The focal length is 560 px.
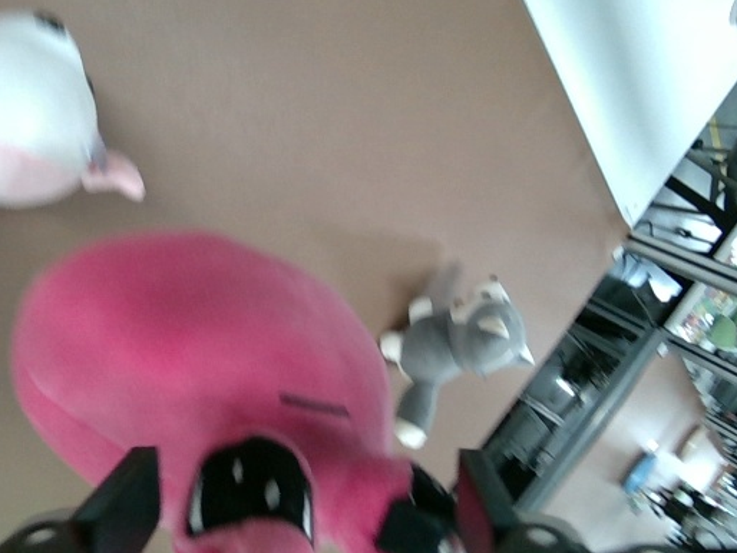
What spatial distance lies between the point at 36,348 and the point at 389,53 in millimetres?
527

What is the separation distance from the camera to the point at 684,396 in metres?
2.23

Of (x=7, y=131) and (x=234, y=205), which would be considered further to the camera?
(x=234, y=205)

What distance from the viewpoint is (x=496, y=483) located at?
129 millimetres

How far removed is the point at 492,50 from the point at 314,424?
63.8cm

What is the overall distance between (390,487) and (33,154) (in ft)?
0.86

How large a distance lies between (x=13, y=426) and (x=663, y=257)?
1.19 m

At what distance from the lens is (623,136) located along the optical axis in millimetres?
1042

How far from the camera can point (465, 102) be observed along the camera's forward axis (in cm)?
73.8

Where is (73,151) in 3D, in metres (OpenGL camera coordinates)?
(-0.176, 0.075, -0.322)

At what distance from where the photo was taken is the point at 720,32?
1099mm

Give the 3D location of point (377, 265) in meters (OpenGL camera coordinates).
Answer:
(0.012, 0.015, -0.769)

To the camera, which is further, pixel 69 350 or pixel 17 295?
pixel 17 295

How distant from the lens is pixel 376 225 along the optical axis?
0.73 metres

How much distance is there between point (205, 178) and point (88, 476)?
0.39 metres

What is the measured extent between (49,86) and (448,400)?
90.0cm

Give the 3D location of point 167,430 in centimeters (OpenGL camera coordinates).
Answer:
(-7.6, -5.8, -20.5)

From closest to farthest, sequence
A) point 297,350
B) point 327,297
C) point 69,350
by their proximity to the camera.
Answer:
point 69,350, point 297,350, point 327,297

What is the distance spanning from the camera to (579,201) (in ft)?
3.43

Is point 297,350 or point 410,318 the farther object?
point 410,318

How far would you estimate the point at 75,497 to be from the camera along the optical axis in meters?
0.61

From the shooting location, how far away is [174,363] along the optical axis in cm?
20.9

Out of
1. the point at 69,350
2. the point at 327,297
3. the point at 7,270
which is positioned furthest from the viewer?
the point at 7,270
